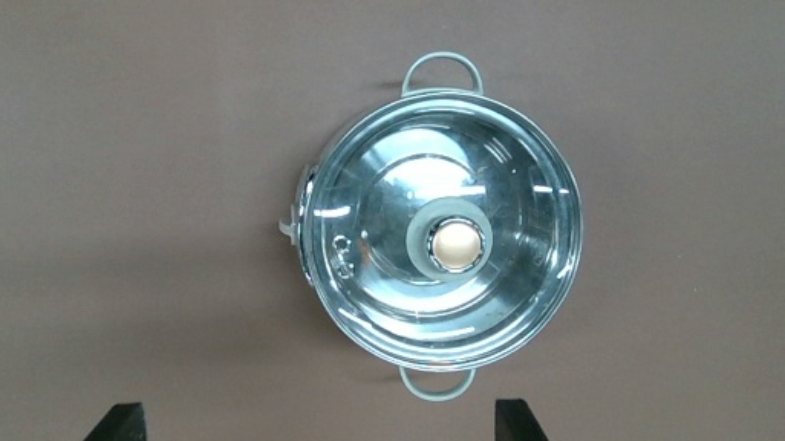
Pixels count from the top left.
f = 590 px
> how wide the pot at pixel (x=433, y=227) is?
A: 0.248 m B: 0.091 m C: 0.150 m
A
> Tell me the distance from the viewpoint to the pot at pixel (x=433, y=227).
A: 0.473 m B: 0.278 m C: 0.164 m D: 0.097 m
A
